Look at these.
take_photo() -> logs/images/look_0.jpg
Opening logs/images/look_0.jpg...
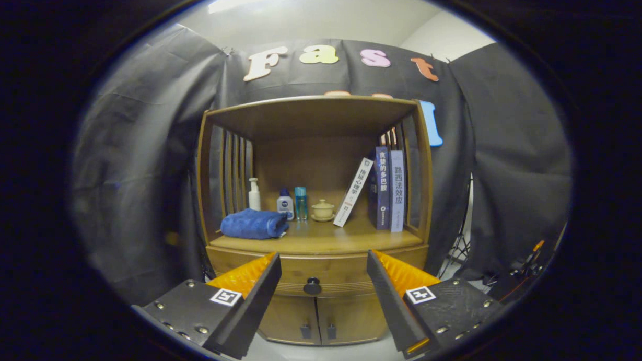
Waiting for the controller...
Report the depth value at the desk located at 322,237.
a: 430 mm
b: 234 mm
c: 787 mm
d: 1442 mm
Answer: a
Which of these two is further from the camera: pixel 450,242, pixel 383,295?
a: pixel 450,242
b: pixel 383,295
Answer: a
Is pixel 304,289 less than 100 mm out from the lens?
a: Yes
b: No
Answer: b
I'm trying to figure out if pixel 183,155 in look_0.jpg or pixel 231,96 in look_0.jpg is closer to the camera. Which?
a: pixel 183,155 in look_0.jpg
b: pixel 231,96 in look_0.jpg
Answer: a
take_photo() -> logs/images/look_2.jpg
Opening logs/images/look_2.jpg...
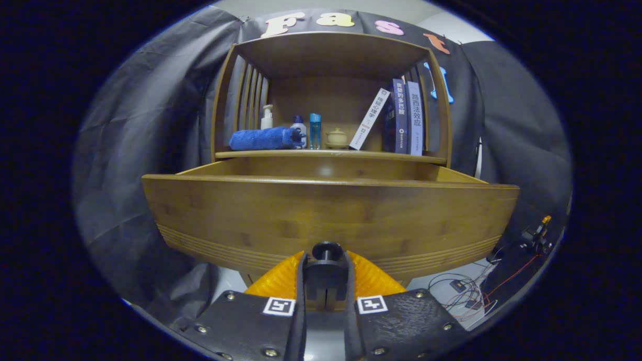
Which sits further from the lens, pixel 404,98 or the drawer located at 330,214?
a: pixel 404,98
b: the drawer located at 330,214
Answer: a
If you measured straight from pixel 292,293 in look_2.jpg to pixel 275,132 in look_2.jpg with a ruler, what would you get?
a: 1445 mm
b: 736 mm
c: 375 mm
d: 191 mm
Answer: c
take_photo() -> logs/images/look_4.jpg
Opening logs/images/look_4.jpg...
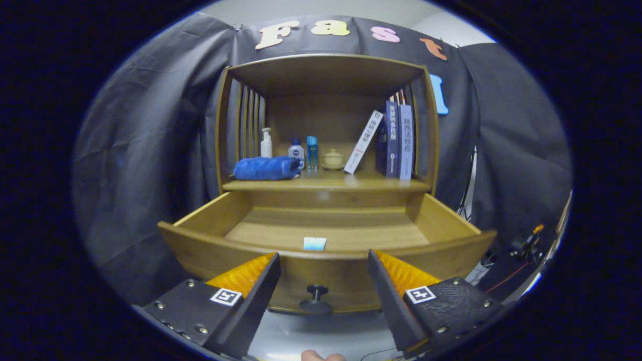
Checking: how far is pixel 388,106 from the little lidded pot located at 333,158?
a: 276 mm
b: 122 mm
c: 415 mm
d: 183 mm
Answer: a
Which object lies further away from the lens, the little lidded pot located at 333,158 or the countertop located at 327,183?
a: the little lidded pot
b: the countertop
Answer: a
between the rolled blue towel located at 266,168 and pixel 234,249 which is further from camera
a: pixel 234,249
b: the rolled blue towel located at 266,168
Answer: b
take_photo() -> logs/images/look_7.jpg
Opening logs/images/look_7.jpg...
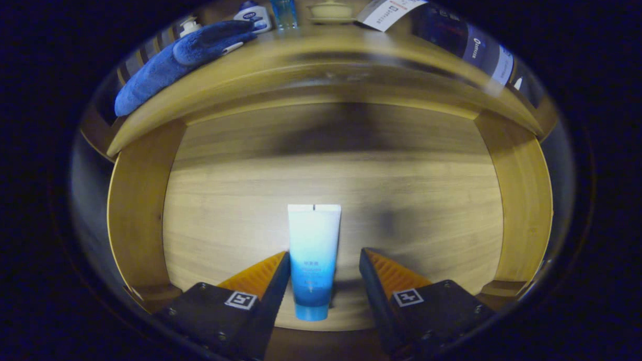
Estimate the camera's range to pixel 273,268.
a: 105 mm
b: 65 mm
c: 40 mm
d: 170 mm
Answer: a
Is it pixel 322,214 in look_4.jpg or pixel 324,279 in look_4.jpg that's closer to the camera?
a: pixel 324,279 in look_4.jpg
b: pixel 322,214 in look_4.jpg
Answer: a
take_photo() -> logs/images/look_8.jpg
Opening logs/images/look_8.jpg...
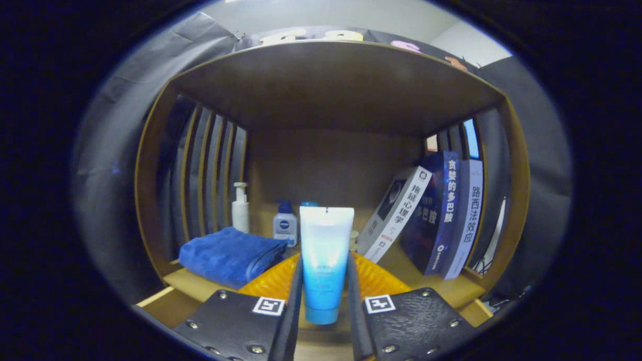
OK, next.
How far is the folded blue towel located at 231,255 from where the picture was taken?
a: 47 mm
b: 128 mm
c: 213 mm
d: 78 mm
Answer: c
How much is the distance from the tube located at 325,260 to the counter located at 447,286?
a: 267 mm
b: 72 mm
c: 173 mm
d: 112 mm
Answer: a
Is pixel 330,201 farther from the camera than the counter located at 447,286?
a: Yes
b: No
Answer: a
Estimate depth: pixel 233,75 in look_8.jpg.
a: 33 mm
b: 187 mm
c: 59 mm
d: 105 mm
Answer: b
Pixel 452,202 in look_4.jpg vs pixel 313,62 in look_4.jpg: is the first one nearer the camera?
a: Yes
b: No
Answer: b
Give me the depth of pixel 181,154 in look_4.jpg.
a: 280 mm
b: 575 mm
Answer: b
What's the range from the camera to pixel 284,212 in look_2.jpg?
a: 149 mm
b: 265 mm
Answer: a
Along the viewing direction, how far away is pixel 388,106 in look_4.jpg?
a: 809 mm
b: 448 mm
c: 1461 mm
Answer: b
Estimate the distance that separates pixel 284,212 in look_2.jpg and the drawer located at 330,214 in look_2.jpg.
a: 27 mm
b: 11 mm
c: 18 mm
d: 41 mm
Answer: d
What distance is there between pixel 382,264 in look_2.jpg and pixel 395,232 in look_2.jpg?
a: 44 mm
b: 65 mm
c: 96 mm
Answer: a
